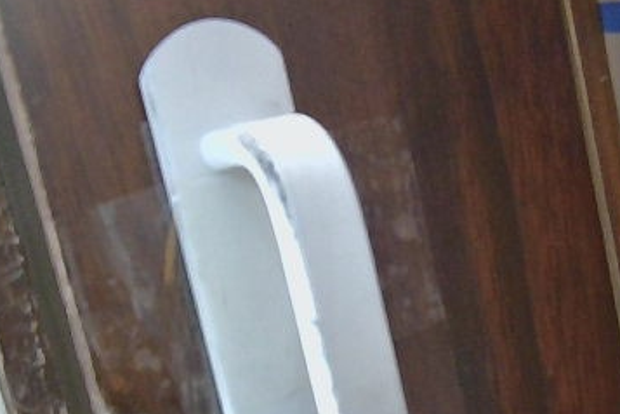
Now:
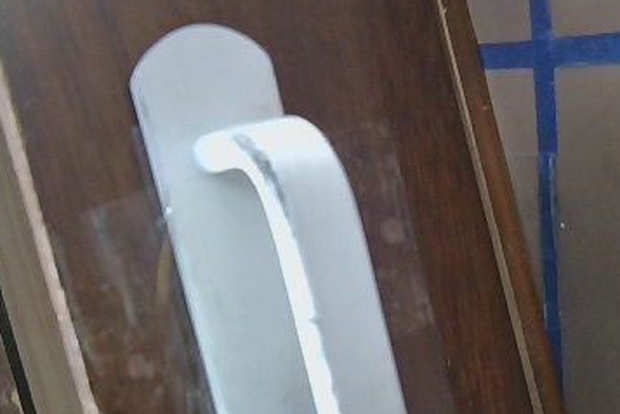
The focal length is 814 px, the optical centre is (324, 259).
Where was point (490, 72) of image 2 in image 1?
[612, 36]
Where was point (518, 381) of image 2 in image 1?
out of view
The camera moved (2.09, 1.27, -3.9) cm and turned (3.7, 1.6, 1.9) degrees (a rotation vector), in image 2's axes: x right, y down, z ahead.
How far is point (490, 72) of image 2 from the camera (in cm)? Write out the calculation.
Same point in image 1: (612, 36)
Lens distortion: small
Without the rotation = (612, 36) rotated by (-3.7, -1.6, -1.9) degrees = (576, 85)
Disparity in x = 576 - 490 = 86 px
Pixels from centre = 576 - 324 = 252 px
Depth = (focal length * move right - pixels from centre * move ahead) / disparity = (814 * 2.09 - 252 * (-3.9)) / 86 = (1701.26 - (-982.8)) / 86 = 2684.06 / 86 = 31.2 cm
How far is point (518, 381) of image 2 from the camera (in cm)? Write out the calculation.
Same point in image 1: out of view, so can't triangulate
Estimated depth: about 31.4 cm
